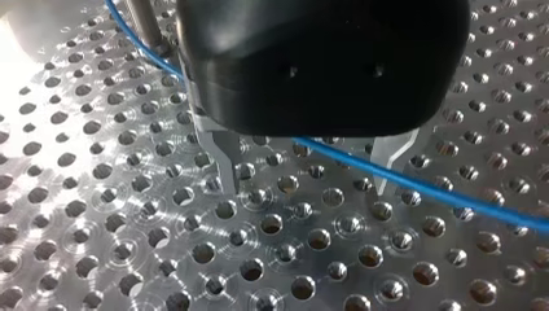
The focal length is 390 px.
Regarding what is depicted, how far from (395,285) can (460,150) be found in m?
0.070

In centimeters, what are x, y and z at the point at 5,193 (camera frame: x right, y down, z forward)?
(-12.0, 1.1, 17.3)

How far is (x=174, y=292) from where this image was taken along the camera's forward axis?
0.478ft

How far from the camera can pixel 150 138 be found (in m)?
0.187

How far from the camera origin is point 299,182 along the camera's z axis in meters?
0.170

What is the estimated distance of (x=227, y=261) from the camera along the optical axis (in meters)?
0.151

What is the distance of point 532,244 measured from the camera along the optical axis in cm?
14.9

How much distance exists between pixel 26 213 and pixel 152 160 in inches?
2.19

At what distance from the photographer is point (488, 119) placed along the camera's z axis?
0.602 ft

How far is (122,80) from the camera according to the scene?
21.0 centimetres

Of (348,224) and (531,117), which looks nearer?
(348,224)

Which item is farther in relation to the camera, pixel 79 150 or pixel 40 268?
pixel 79 150

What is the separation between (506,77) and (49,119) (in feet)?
0.753

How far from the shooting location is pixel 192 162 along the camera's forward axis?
17.8 cm

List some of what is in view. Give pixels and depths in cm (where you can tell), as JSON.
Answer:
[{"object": "blue cable", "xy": [453, 195]}, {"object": "post", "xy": [145, 25], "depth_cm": 20.4}]

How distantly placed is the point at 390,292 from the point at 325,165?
0.192 feet

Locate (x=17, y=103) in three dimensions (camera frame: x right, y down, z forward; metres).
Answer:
(-0.136, -0.034, 0.205)
